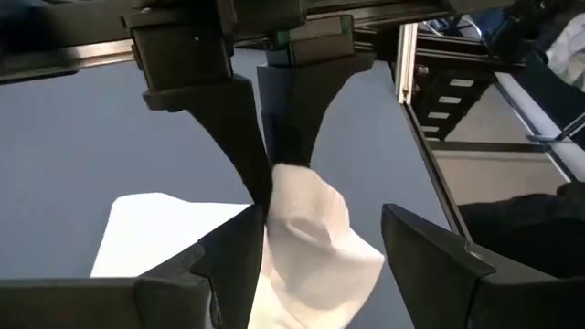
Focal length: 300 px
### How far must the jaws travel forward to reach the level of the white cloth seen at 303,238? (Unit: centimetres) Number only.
0.5

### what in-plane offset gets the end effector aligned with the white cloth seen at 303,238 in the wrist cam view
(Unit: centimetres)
left: 0.7, then down: 1.1

